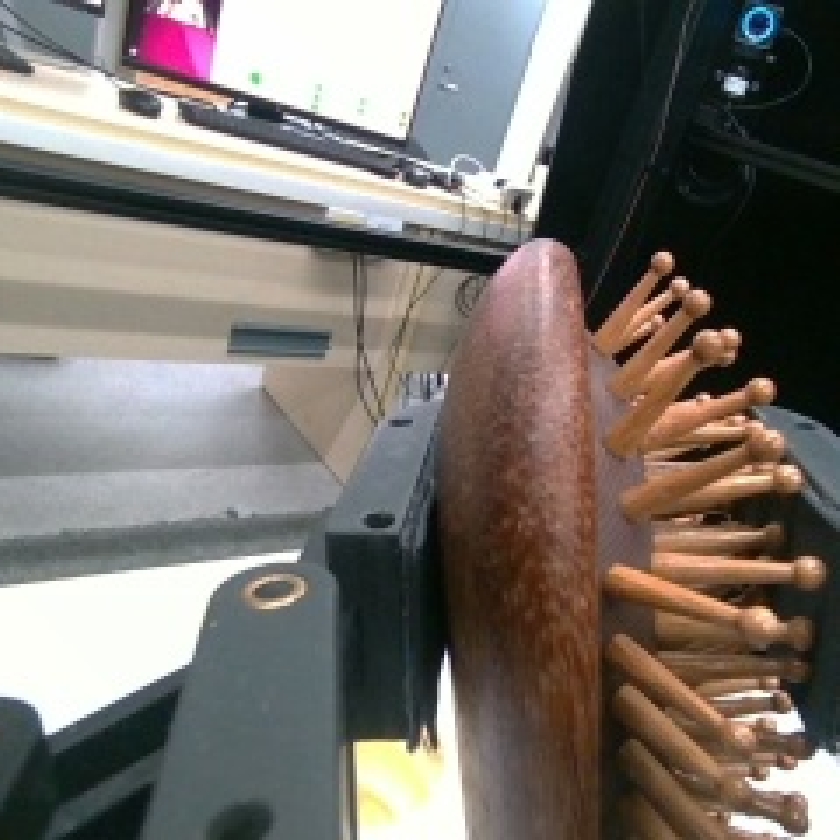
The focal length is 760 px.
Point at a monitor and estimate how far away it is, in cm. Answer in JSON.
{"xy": [323, 61], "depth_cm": 163.5}
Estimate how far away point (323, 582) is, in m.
0.071
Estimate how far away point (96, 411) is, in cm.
181.0
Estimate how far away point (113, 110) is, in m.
1.269
